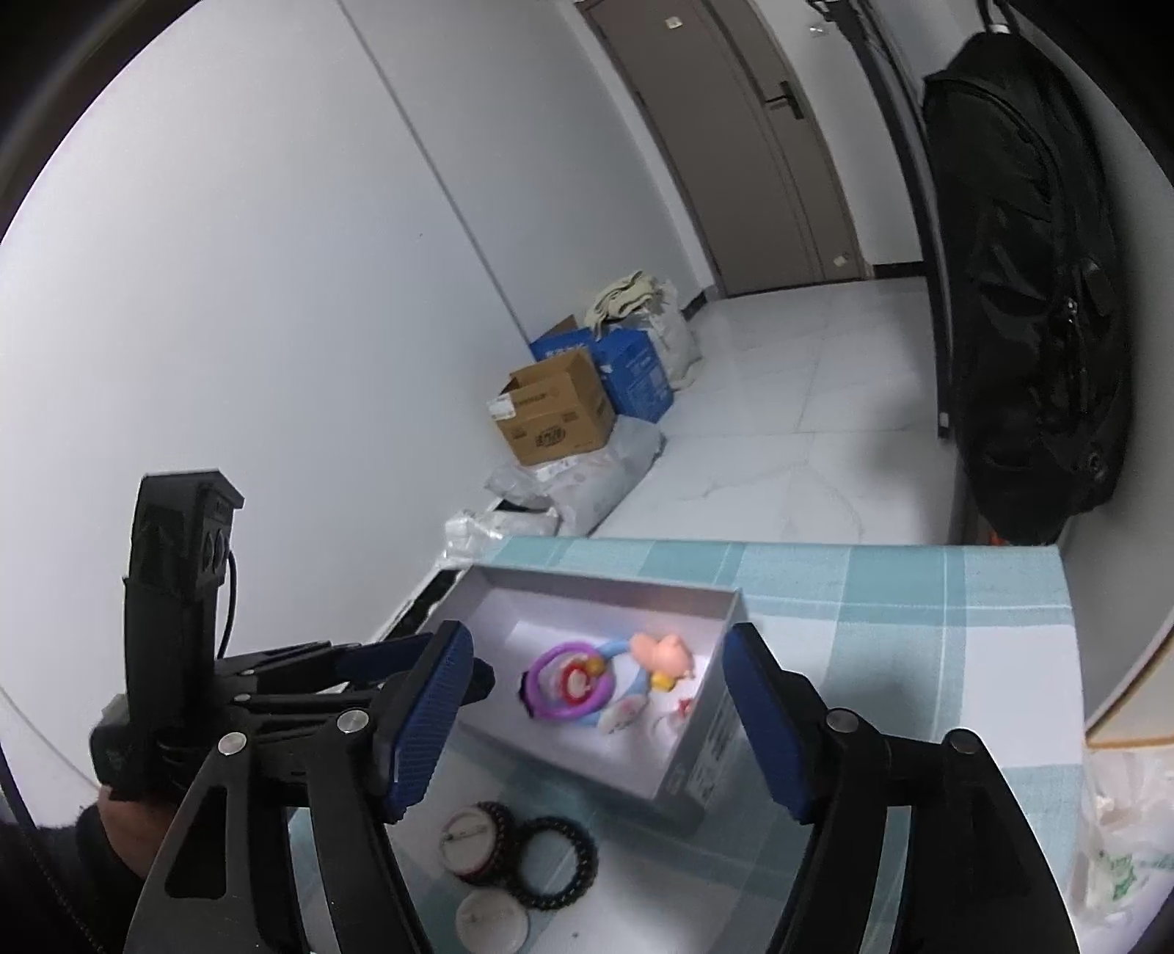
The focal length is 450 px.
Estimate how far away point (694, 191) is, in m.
1.891
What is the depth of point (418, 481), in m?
1.073
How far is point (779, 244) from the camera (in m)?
1.883
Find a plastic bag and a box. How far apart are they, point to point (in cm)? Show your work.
Plastic bag: at (585, 488), depth ≈ 107.2 cm
Box: at (552, 412), depth ≈ 110.7 cm
Difference in the image plane ≈ 21.0 cm
Depth difference = 110.7 - 107.2 = 3.5 cm
Distance = √(difference in the image plane² + depth difference²) = √(21.0² + 3.5²) = 21.3 cm
